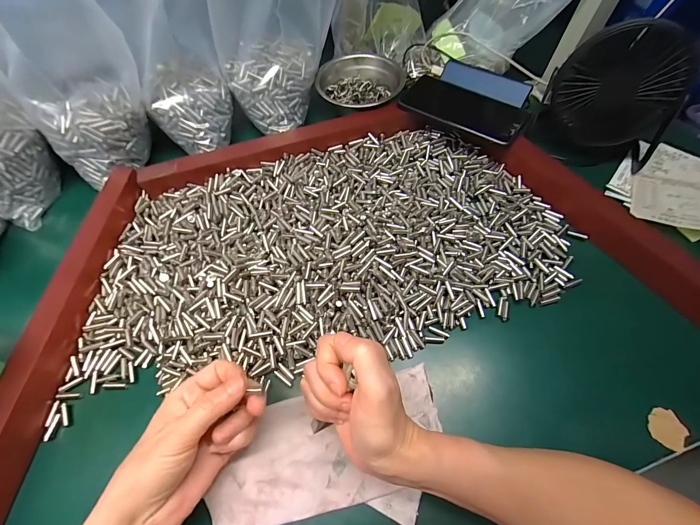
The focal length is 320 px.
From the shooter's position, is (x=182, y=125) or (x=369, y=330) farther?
(x=182, y=125)

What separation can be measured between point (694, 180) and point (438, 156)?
0.300 m

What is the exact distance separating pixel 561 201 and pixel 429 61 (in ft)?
0.985

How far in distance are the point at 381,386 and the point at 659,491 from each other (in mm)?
194

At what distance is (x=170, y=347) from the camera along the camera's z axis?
0.310 m

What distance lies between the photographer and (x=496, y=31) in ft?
1.518

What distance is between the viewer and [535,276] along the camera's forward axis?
12.75 inches

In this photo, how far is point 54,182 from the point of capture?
0.432 meters

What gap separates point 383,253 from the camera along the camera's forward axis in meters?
0.333

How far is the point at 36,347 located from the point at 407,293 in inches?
13.54

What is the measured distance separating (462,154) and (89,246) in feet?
1.484

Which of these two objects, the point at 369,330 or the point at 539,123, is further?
the point at 539,123

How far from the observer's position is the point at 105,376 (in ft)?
1.010

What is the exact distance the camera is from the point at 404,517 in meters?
0.237

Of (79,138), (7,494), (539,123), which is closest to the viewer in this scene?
(7,494)

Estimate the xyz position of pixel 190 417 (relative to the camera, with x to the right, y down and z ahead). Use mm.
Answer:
(-104, 101, 209)

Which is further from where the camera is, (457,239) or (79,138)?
(79,138)

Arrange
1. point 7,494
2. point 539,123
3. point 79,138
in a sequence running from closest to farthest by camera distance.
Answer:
point 7,494
point 79,138
point 539,123

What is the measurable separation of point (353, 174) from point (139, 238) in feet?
0.887

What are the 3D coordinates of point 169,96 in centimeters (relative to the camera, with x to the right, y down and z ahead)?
(-22.6, -20.8, 40.6)

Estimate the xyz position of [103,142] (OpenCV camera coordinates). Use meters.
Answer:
(-0.300, -0.146, 0.397)

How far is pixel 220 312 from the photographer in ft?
1.025

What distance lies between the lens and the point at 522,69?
1.594ft
